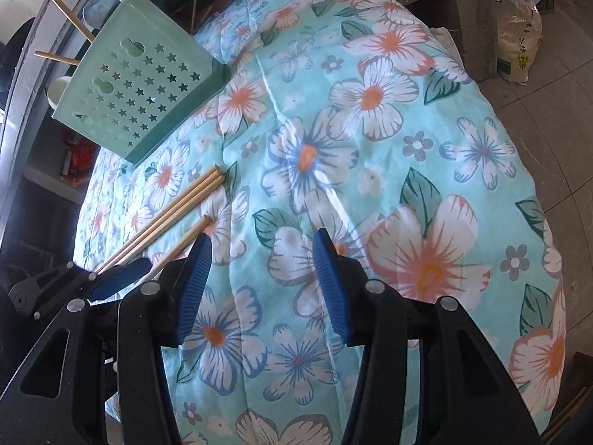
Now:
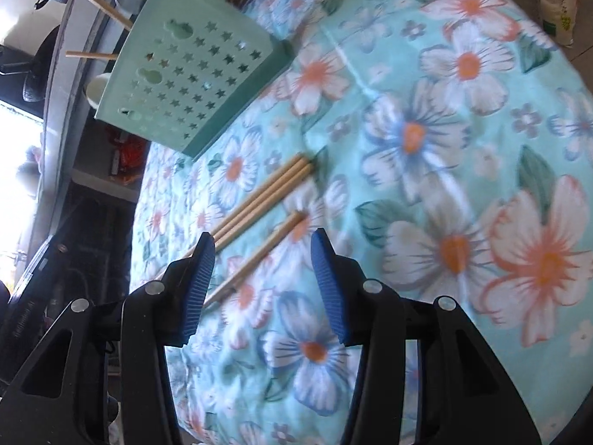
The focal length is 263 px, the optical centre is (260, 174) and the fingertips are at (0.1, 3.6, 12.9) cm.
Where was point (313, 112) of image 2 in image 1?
[233, 132]
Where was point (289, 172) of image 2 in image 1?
[205, 181]
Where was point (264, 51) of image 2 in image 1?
[203, 74]
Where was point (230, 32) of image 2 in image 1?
[175, 54]
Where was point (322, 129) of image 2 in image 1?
[236, 147]
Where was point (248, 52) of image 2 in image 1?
[189, 73]
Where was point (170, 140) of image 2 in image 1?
[115, 146]
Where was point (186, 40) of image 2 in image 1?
[137, 57]
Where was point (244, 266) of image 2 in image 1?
[163, 260]
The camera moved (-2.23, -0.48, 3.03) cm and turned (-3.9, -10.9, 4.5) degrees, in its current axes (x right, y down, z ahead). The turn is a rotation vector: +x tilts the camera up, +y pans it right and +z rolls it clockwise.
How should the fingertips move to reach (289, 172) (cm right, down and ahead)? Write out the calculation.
Same point in image 1: (205, 181)
Lens distortion: small
Without the rotation = (205, 181) rotated by (3.9, 10.9, -4.5) degrees = (256, 165)
Shift in x = 256 − 289 = -33 px
Pixels from centre = 256 − 260 = -4 px
Depth = (focal length × move right − pixels from centre × move ahead) / shift = (263 × (-2.23) − (-4) × 3.03) / (-33) = (-586.49 − (-12.12)) / (-33) = -574.37 / (-33) = 17.4 cm
Right of the camera = (x − centre x) × depth / focal length = (289 − 260) × 17.4 / 263 = 1.9 cm
Down from the camera = (y − centre y) × depth / focal length = (172 − 174) × 17.4 / 263 = -0.1 cm
Offset = (right, down, depth) − fingertips = (1.9, -0.1, 17.4) − (0.1, 3.6, 12.9) = (1.8, -3.7, 4.5) cm
Between the fingers? no
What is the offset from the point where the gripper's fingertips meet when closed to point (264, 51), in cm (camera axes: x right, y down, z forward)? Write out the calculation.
Same point in image 1: (203, 74)
Lens distortion: too large to triangulate
Estimated depth ≈ 21.7 cm
Right of the camera ≈ 0.4 cm
Down from the camera ≈ -11.0 cm
Offset = (right, down, depth) − fingertips = (0.4, -11.0, 21.7) − (0.1, 3.6, 12.9) = (0.3, -14.6, 8.8) cm
Between the fingers? no
